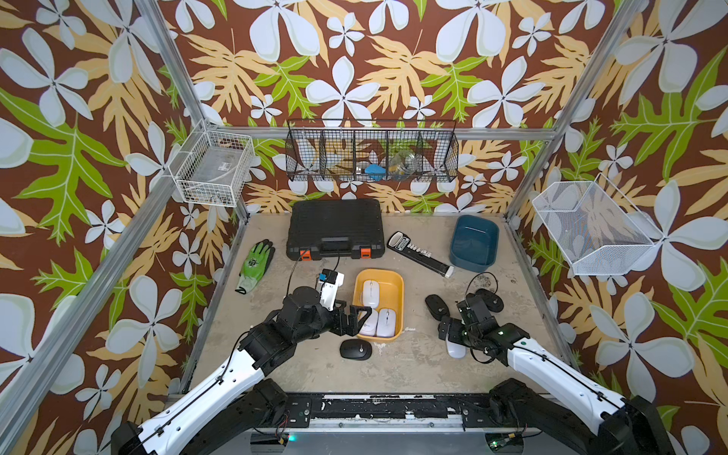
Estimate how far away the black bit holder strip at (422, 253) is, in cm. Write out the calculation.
Edge pixels: (390, 237), (453, 269)
Physical span ≈ 27.2 cm
Span in pixels = √((453 - 390)² + (269 - 237)²) = 71 px
Focal length ≈ 280 px
Distance = focal length · physical span / span in pixels = 280 · 27.2 / 71 = 107.3 cm
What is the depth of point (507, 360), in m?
0.58
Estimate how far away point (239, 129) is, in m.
0.93
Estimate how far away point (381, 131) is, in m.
0.93
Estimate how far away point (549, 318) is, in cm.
96.6
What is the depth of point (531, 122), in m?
0.93
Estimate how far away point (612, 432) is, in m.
0.40
